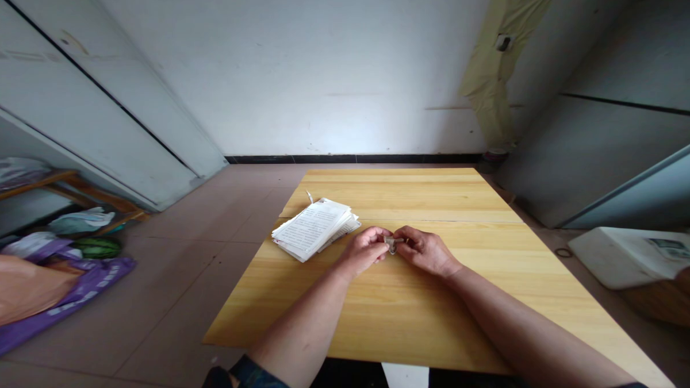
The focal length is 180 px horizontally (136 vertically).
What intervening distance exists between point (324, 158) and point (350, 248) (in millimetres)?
1539

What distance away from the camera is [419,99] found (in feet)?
4.115

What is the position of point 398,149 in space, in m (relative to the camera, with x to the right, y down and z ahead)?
(0.480, -0.526, 1.568)

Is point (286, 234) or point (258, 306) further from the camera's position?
point (286, 234)

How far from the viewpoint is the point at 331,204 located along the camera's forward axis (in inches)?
18.89

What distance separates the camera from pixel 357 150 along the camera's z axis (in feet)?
5.194

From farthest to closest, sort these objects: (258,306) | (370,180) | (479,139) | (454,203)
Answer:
(479,139)
(370,180)
(454,203)
(258,306)

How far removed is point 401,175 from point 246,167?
5.986 ft

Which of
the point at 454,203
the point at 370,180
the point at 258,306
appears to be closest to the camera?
the point at 258,306

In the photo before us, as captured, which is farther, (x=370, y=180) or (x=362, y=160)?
(x=362, y=160)

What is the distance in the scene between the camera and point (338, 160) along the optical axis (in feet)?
5.644

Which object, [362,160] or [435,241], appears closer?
[435,241]

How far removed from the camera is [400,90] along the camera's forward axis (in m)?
1.251

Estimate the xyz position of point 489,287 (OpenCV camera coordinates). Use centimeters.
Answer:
(20.5, 17.6, 24.9)

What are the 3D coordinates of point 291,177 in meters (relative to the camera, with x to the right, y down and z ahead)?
(-0.472, -0.194, 1.631)

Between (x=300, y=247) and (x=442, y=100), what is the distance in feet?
4.983

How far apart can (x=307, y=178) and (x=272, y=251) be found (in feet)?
1.131

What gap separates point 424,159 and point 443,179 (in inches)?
46.72

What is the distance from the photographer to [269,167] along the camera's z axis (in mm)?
1894

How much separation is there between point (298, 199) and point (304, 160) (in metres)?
1.348

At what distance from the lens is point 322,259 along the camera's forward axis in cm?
37.9

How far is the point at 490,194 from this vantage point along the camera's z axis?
1.589 feet

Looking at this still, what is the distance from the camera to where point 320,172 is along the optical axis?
0.672 metres
